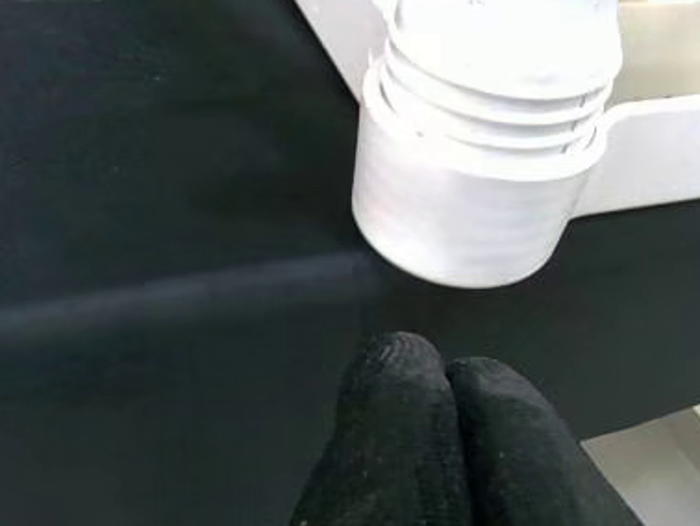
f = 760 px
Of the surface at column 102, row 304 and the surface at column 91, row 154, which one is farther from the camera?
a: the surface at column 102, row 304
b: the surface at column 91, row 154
b
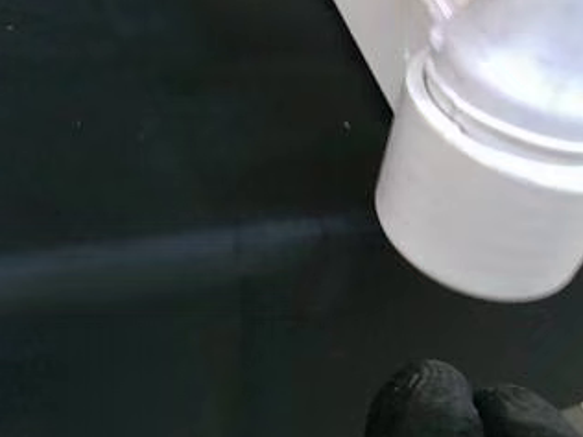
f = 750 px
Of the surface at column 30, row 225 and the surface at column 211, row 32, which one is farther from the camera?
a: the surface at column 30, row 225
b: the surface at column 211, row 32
b
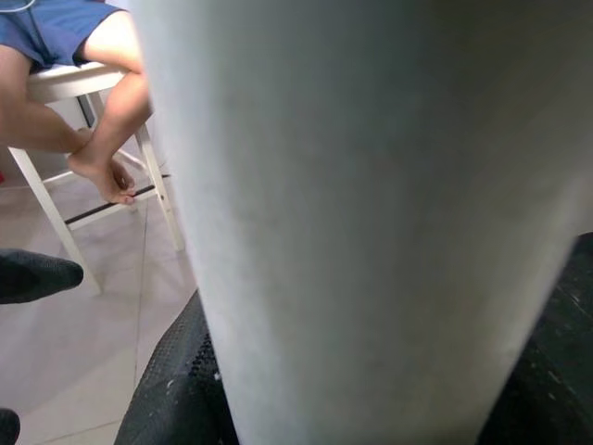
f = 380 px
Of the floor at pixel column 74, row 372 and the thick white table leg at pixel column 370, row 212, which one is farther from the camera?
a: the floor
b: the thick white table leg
a
